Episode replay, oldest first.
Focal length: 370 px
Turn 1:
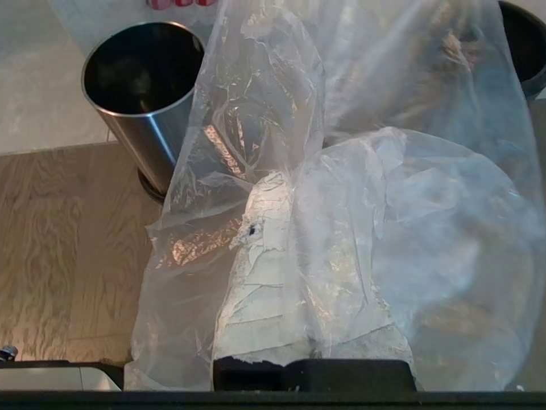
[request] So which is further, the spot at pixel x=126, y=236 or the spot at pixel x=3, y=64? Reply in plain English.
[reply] The spot at pixel x=3, y=64, by depth.
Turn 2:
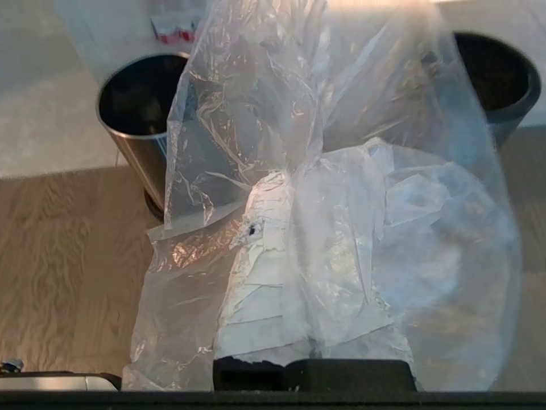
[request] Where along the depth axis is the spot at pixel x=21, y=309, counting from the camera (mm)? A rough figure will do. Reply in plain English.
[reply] Its depth is about 732 millimeters.
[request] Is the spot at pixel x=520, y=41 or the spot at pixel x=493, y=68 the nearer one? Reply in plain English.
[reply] Going with the spot at pixel x=493, y=68.
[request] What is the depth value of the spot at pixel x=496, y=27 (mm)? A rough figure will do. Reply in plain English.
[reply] It's roughly 1139 millimeters from the lens.
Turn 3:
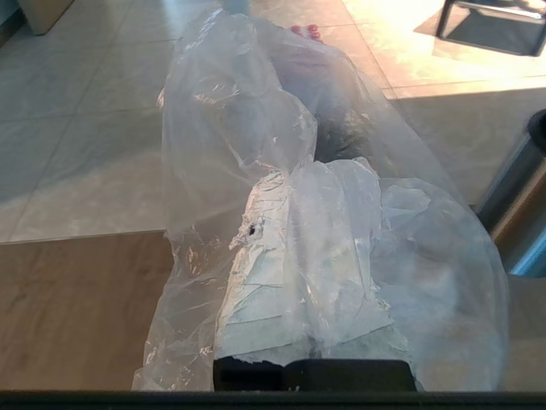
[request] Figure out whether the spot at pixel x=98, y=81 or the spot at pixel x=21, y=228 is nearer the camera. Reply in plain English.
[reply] The spot at pixel x=21, y=228 is nearer the lens.
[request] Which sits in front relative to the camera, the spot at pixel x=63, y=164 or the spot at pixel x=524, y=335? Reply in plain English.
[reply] The spot at pixel x=524, y=335 is nearer.
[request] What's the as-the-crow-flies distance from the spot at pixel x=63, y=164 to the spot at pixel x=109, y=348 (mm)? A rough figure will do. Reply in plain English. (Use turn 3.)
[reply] Around 695 millimeters, point to point.
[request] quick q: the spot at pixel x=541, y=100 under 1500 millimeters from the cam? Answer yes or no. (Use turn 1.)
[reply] Yes.
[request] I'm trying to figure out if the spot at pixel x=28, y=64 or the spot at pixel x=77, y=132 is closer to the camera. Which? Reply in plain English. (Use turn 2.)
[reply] It looks like the spot at pixel x=77, y=132 is nearer.
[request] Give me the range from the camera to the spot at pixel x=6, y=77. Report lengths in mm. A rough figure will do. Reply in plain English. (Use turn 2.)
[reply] Around 1086 millimeters.
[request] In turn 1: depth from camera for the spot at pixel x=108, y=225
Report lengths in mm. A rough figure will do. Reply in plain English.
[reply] The depth is 774 millimeters.
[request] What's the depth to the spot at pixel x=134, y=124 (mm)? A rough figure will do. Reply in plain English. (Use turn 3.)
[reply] Its depth is about 1321 millimeters.
